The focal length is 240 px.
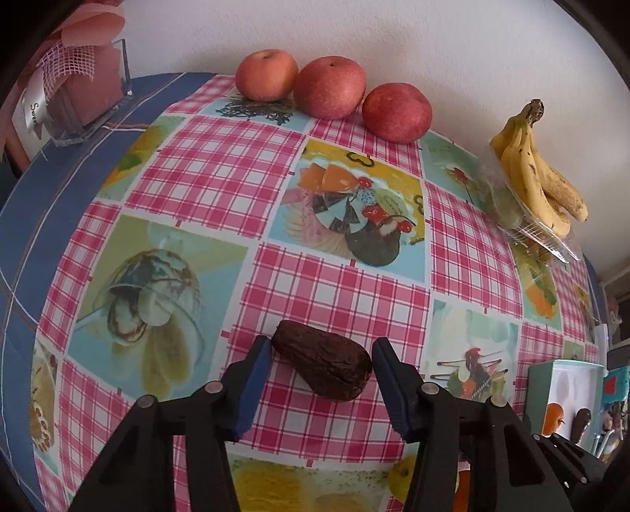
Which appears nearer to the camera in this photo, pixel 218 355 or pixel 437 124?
pixel 218 355

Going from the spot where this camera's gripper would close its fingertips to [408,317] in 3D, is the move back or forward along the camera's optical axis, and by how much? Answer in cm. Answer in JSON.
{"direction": "forward", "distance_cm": 2.5}

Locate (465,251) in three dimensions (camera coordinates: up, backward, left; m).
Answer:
(0.023, -0.187, -0.130)

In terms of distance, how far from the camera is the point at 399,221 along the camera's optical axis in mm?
182

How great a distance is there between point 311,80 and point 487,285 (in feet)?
0.846

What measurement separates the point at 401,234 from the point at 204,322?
0.152m

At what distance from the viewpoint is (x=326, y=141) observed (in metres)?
0.204

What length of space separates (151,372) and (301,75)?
11.35 inches

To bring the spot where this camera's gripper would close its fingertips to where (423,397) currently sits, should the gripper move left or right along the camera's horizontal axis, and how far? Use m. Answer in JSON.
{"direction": "right", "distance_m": 0.035}

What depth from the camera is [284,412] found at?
0.121 m

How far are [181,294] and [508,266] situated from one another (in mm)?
294

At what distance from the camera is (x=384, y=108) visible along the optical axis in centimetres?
19.3

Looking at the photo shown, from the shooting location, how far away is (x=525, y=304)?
0.184 m

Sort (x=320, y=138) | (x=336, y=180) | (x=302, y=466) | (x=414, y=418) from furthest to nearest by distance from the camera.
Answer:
1. (x=320, y=138)
2. (x=336, y=180)
3. (x=302, y=466)
4. (x=414, y=418)

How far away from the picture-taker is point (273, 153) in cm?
18.1

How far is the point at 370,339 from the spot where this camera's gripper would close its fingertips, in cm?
3.6

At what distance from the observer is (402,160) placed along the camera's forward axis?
8.77 inches

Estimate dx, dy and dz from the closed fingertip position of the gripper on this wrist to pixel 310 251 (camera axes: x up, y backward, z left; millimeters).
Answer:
(51, -26, 5)

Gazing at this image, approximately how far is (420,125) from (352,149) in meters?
0.081

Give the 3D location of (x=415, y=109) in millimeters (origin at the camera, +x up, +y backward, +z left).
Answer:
(170, -187, -97)

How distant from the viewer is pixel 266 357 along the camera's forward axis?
0.339 ft

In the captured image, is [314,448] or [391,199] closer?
[314,448]

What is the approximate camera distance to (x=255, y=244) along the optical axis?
151mm

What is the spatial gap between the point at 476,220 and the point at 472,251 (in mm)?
53

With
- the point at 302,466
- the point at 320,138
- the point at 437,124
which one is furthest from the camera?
the point at 437,124

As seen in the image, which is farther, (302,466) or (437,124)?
(437,124)

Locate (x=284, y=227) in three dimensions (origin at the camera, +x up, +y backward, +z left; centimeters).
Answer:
(3.3, -15.9, 2.3)
